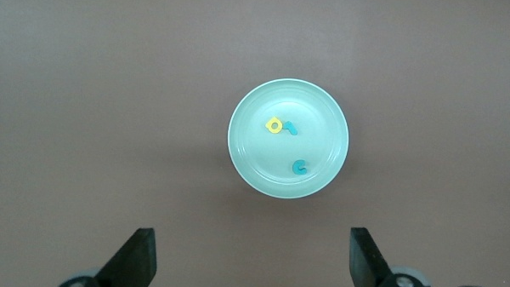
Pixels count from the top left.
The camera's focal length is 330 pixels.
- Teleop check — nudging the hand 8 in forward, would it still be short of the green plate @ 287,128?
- Yes
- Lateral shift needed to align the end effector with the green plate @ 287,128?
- Right 32 mm
